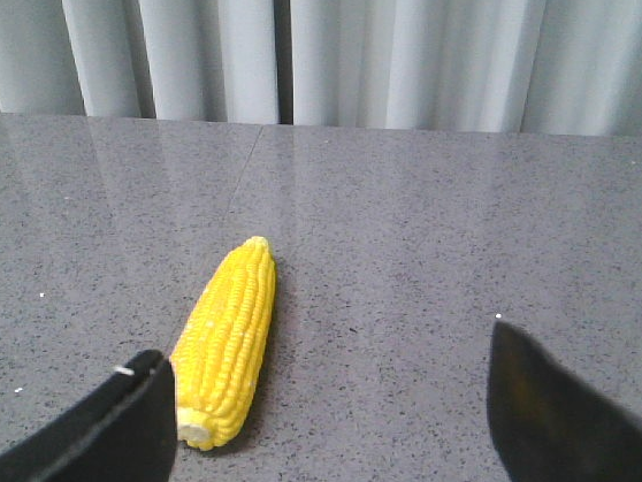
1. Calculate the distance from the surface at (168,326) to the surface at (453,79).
451 mm
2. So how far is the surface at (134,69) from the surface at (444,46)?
378 mm
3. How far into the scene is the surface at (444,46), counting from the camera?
647 mm
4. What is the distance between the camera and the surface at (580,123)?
682 mm
